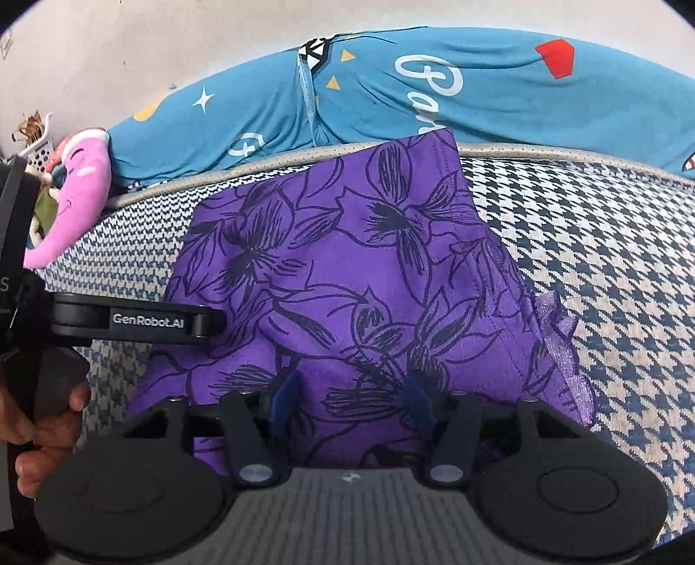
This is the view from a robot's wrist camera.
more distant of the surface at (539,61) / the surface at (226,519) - the surface at (539,61)
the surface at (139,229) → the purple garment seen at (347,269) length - 41 cm
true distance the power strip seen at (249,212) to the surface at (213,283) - no power strip in view
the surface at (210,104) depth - 43 cm
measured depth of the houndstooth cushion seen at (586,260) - 21 cm
